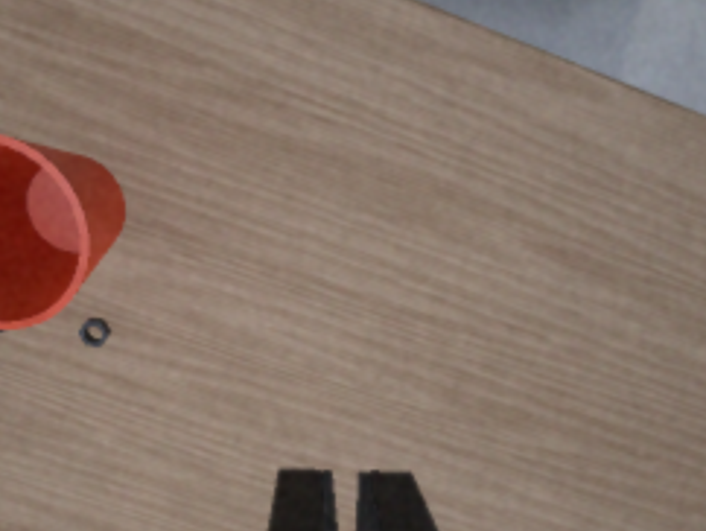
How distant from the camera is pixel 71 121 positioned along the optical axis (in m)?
0.263

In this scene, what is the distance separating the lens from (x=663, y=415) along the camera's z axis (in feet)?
1.040

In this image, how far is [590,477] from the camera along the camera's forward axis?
12.68 inches

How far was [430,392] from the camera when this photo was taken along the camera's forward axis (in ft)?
0.999

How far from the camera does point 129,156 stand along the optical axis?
0.268 metres

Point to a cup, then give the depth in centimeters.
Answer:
(4, 226), 24.6 centimeters

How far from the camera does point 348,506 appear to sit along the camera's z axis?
0.316 metres

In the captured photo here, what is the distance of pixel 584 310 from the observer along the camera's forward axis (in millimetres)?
301

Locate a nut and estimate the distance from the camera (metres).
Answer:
(86, 334), 0.279 metres
